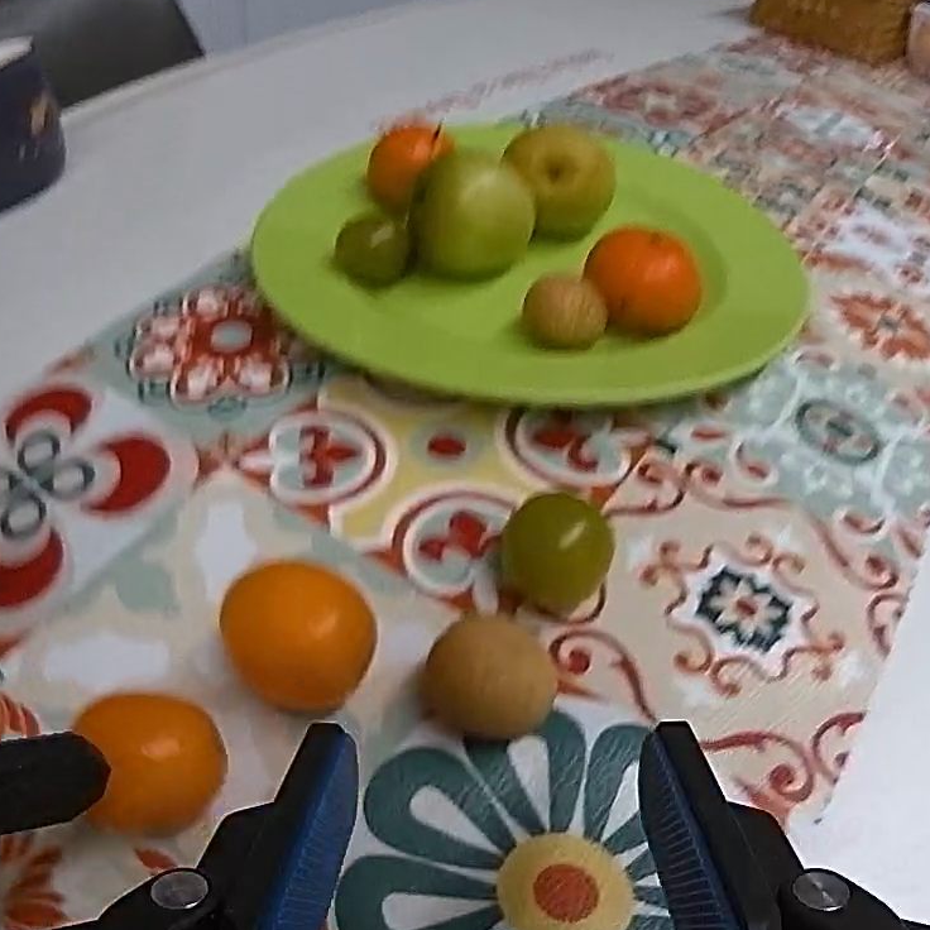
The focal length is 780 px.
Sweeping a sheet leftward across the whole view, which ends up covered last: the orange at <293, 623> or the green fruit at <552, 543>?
the orange
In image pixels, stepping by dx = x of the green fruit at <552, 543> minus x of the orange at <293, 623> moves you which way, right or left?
right
